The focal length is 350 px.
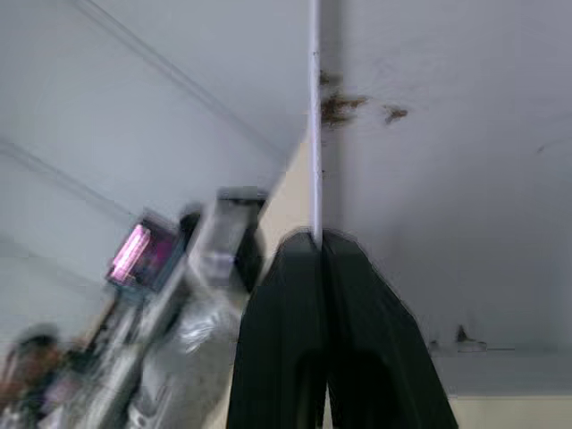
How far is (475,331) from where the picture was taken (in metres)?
0.104

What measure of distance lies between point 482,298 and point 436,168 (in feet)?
0.139

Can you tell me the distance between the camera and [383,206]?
11.4 cm

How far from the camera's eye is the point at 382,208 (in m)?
0.114

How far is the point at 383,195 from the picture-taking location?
11.5cm

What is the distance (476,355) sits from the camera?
0.103 meters

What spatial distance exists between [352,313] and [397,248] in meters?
0.053

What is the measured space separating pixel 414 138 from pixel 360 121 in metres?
0.019

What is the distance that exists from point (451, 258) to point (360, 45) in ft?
0.258

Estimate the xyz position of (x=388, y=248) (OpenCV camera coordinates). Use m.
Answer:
(0.034, 0.011, 0.111)

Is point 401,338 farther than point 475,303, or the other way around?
point 475,303

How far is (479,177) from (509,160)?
0.47 inches

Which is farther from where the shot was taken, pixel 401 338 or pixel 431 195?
pixel 431 195

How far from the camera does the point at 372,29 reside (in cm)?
12.4

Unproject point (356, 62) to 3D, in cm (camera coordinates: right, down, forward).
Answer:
(2.6, -5.3, 12.2)

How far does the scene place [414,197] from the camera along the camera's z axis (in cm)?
11.4

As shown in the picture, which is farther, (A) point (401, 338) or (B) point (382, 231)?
(B) point (382, 231)

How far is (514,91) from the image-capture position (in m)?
0.117

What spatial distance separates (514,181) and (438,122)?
3.1 cm

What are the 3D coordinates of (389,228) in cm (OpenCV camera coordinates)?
(3.4, 0.4, 11.2)

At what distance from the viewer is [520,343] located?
10.4 centimetres
